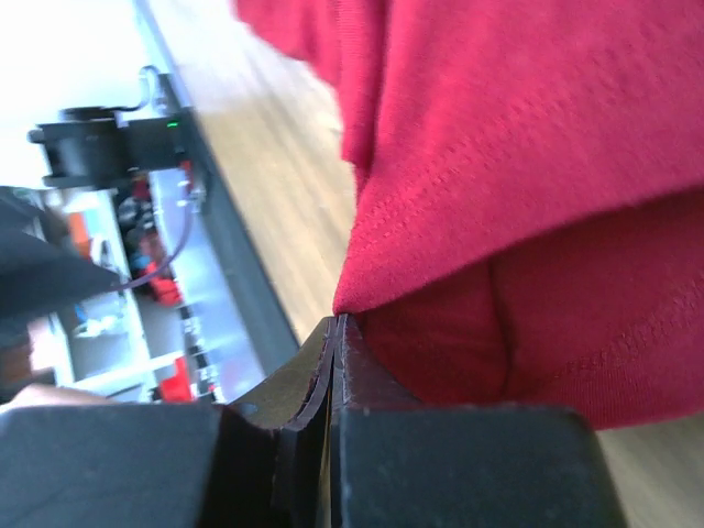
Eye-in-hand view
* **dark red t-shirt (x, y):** <528, 165>
